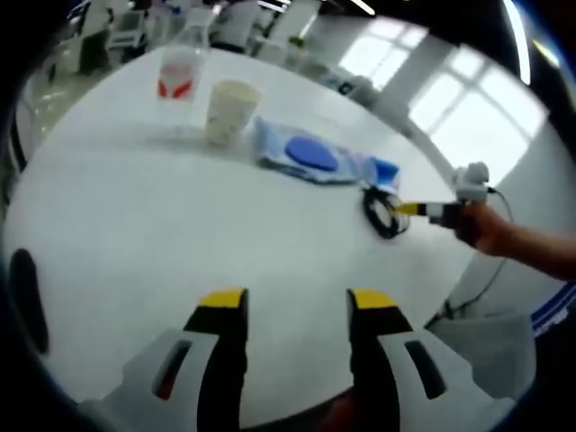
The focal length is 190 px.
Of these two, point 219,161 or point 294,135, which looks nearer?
point 219,161

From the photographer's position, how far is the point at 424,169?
3.224 feet

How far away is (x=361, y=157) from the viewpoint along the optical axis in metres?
0.433

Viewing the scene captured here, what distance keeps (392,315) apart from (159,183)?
22.6 cm

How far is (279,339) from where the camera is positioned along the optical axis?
137 mm

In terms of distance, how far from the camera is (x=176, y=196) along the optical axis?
0.168 meters

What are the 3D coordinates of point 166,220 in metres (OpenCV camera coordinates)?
(-0.120, 0.009, 0.148)

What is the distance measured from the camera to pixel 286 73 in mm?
748

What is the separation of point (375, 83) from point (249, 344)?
380.1 cm

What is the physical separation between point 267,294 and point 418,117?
2959 mm

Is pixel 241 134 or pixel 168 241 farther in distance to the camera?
pixel 241 134

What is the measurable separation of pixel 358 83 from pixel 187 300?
2.799 meters

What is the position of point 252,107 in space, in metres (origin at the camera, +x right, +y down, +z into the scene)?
(-0.054, -0.131, 0.212)

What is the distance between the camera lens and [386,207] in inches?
14.20

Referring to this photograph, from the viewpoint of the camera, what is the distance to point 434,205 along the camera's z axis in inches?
10.61

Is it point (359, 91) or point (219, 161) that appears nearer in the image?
point (219, 161)

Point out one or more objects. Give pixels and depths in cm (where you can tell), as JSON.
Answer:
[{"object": "paper cup", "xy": [230, 108], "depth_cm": 19.6}, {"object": "red label", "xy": [180, 72], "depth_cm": 13.7}, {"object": "white round table", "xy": [135, 234], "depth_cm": 12.5}, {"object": "coiled black cable", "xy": [382, 212]}, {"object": "blue tissue pack", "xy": [384, 169], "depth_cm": 41.3}, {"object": "blue lid", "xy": [310, 155], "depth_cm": 31.4}]

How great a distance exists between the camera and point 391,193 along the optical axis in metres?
0.382
